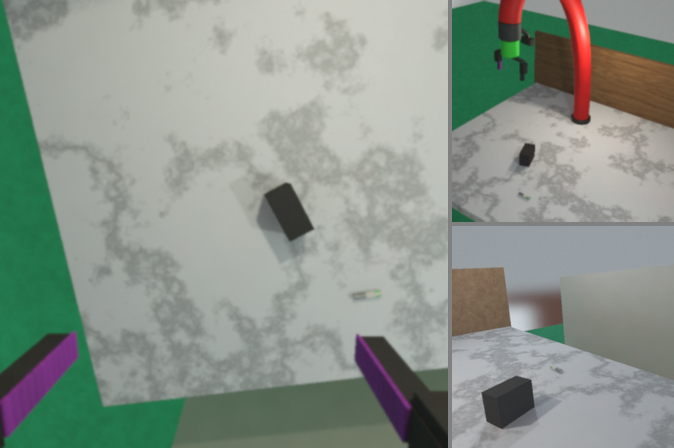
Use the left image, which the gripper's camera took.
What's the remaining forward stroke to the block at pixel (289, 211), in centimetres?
about 28.0 cm
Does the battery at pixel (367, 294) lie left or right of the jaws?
right
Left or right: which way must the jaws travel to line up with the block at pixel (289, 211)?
right
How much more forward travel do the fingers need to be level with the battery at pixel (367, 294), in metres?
about 0.319 m
